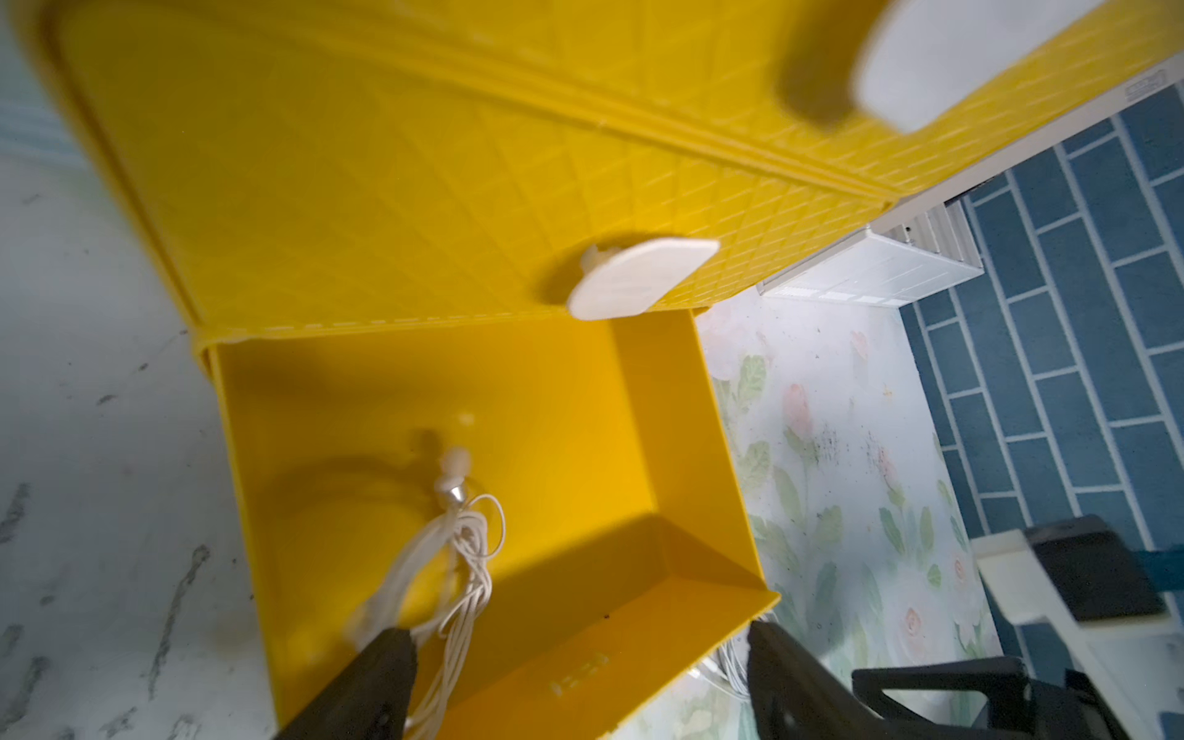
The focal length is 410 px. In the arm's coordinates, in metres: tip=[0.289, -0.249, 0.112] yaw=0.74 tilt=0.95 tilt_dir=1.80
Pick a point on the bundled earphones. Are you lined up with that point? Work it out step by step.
Bundled earphones: at (460, 550)
Spot straight below the gripper: (448, 592)
Offset right in the picture ≈ 0.000 m
Offset up in the picture ≈ 0.015 m
Picture right, in the arm's axes = (cos(yaw), sin(yaw)) = (cos(0.74), sin(0.74)) = (0.738, 0.674)
Picture up, in the arm's axes = (-sin(yaw), cos(yaw)) = (-0.674, 0.738)
Move = offset right * picture right + offset up * picture up = 0.000 * (0.738, 0.674) + 0.015 * (-0.674, 0.738) = (-0.010, 0.011) m
Target = tip + move = (0.289, -0.249) + (-0.010, 0.011) = (0.279, -0.238) m
Distance to move = sqrt((-0.010)^2 + 0.011^2) = 0.015 m
Lined up (within 0.02 m)? 0.015 < 0.02, so yes
